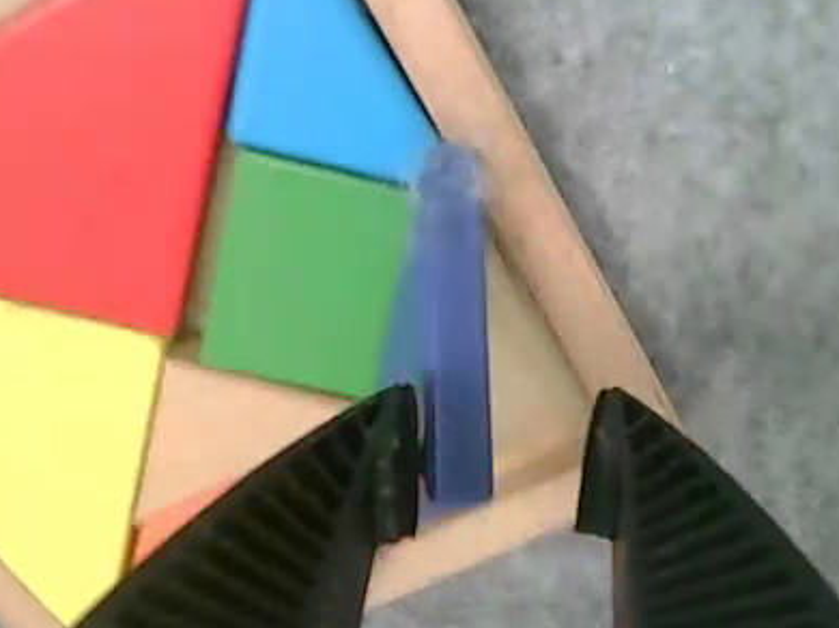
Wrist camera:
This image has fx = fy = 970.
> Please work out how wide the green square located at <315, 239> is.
26 mm
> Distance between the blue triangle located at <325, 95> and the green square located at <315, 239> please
21 mm
